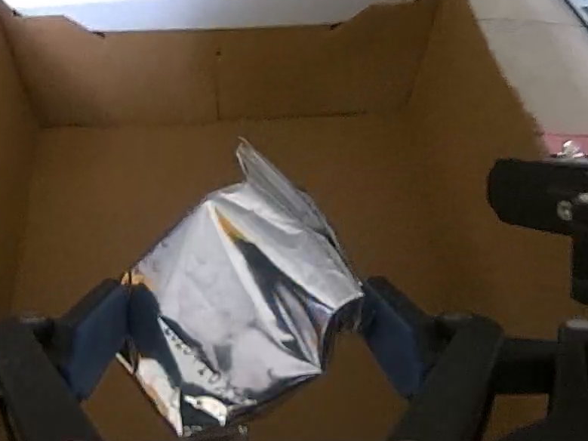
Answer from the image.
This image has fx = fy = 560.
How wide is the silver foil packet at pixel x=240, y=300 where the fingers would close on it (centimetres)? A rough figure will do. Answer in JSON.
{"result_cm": 7}
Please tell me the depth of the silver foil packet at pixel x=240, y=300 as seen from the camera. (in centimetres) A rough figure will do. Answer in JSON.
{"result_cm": 14}
